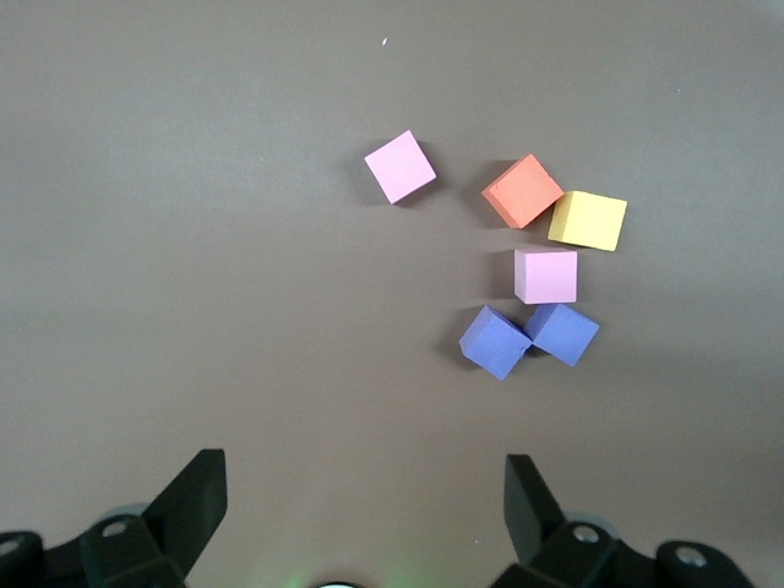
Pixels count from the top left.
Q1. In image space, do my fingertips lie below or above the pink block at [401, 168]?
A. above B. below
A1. B

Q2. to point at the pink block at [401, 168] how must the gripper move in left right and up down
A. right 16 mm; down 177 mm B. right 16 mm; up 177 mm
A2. B

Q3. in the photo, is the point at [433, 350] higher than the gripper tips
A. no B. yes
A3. B

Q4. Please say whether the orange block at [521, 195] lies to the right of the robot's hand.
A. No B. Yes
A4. B

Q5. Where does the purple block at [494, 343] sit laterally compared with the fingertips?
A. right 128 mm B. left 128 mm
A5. A

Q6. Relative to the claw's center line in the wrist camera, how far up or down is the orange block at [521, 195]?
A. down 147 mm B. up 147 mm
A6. B

